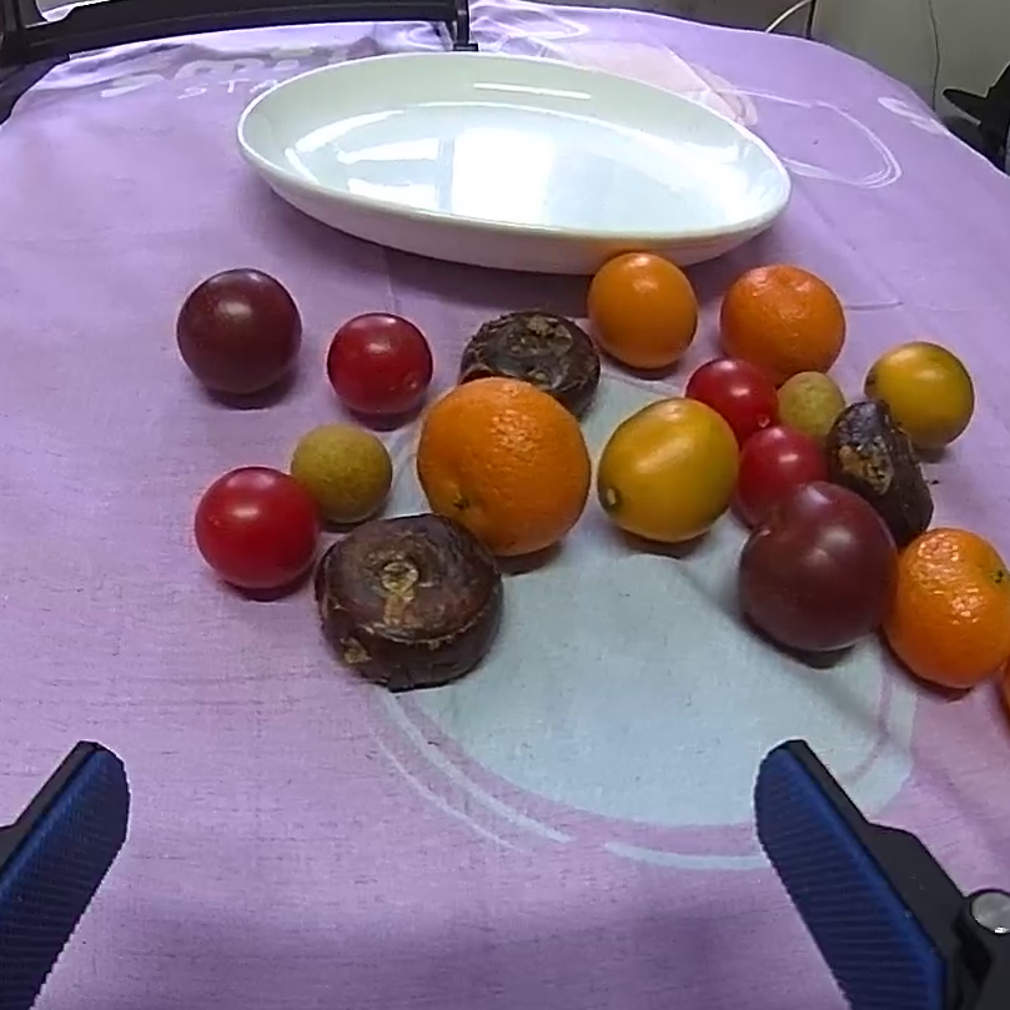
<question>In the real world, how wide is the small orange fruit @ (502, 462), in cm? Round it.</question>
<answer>Probably around 4 cm.</answer>
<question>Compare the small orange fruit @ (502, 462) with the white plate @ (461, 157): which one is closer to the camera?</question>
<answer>The closer one is the small orange fruit.</answer>
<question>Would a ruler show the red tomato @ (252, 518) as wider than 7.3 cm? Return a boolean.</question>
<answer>false</answer>
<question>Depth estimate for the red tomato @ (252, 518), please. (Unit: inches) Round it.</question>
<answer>That's 7 in.</answer>
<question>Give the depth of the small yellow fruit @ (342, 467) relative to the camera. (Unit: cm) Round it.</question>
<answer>Roughly 19 cm from the viewpoint.</answer>
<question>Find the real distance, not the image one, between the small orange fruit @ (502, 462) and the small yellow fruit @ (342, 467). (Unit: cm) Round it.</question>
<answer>It's about 4 cm.</answer>
